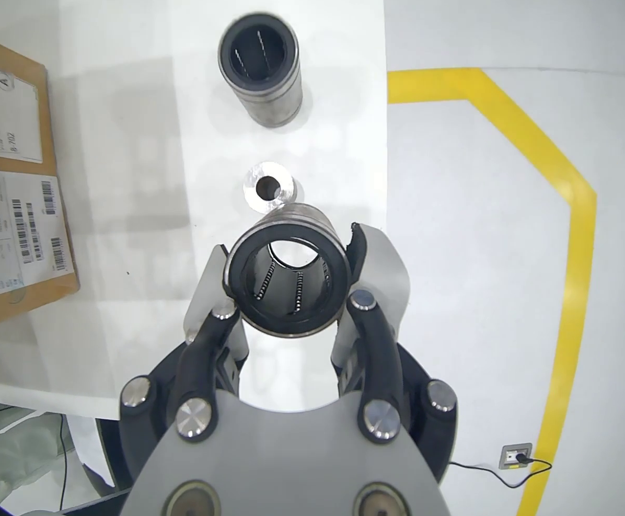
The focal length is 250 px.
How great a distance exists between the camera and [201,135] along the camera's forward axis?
0.710 feet

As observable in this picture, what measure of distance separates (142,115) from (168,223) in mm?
104

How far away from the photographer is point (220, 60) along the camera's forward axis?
0.144 metres

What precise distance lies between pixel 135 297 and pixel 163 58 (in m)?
0.236

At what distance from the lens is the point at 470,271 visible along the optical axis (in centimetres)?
82.5

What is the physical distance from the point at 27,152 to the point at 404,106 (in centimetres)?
85.6

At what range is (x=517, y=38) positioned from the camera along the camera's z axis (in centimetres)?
69.5

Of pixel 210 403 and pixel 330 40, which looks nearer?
pixel 210 403

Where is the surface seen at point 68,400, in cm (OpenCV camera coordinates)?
(-31.0, 18.4, 28.4)

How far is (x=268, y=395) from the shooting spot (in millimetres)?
274

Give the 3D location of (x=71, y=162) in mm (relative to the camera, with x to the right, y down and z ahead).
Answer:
(-244, -96, 222)

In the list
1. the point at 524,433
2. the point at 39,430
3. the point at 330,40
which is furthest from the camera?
the point at 524,433

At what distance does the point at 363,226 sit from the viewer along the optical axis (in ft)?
0.374

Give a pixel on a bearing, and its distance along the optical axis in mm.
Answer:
(296,217), 93 mm

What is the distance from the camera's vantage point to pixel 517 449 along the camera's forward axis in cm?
92.8

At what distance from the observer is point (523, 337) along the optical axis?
86.0 cm

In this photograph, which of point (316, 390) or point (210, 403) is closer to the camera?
point (210, 403)

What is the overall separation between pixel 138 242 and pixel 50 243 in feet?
0.261
